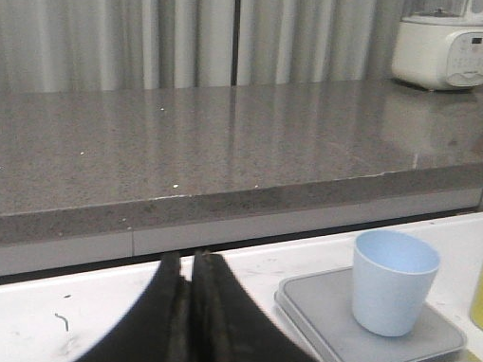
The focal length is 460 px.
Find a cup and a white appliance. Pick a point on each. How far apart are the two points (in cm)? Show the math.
Cup: at (389, 296), depth ≈ 42.3 cm
White appliance: at (446, 45), depth ≈ 114.4 cm
Offset in the image plane ≈ 61.5 cm
Depth offset = 114.4 - 42.3 = 72.1 cm
Distance = √(offset in the image plane² + depth offset²) = √(61.5² + 72.1²) = 94.8 cm
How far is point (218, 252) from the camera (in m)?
0.654
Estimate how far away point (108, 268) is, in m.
0.618
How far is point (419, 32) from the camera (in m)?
1.200
